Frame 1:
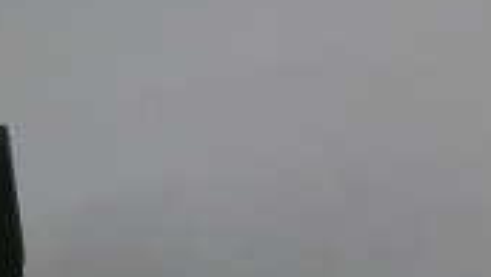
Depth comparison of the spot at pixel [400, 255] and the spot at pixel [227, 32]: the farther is the spot at pixel [227, 32].
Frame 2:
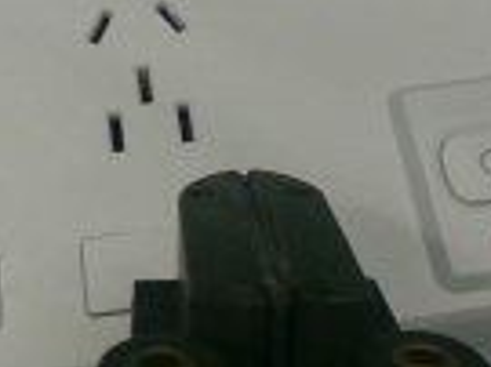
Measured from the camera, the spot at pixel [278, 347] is 7.7 cm away.
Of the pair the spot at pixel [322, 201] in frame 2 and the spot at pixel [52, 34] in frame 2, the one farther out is the spot at pixel [52, 34] in frame 2.
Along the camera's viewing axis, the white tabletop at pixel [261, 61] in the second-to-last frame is 19.9 cm out.
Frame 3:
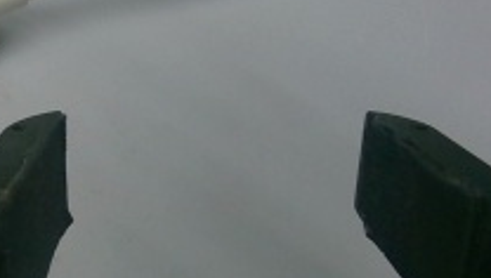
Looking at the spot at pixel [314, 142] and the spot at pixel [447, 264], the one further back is the spot at pixel [314, 142].
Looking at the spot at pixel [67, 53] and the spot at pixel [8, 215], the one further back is the spot at pixel [67, 53].
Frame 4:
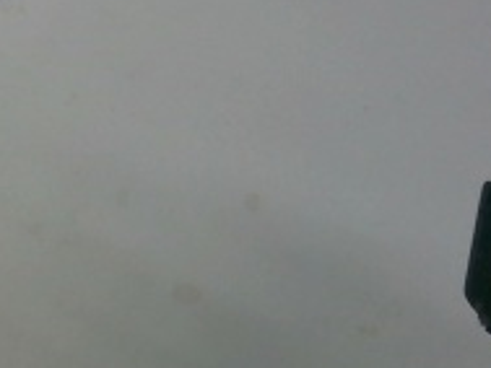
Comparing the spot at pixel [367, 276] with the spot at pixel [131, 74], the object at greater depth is the spot at pixel [131, 74].
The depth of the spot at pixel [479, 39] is 25.9 cm.
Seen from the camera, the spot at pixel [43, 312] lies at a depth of 18.2 cm.
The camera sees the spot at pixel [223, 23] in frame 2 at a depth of 15.3 cm.
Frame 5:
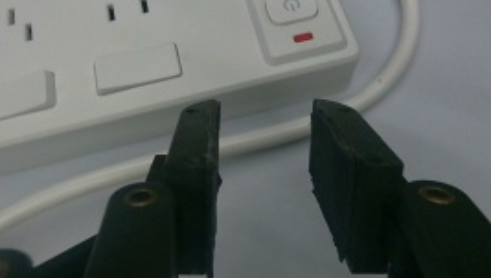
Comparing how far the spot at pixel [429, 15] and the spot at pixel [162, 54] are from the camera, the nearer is the spot at pixel [162, 54].
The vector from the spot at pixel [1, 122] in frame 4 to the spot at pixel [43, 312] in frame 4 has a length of 8.7 cm.
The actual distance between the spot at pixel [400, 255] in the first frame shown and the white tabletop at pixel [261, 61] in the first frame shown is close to 7.5 cm.
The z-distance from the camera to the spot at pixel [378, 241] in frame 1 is 16.5 cm.
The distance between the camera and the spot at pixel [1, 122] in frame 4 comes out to 22.3 cm.
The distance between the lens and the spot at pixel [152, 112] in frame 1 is 18.2 cm.
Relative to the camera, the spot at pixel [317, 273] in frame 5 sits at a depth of 13.6 cm.
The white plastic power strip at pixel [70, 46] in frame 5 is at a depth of 14.0 cm.
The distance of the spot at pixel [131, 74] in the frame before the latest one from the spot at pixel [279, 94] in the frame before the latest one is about 6.4 cm.
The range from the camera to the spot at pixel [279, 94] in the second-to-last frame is 23.8 cm.
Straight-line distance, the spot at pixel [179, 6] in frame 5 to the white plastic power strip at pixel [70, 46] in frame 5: 4.2 cm.
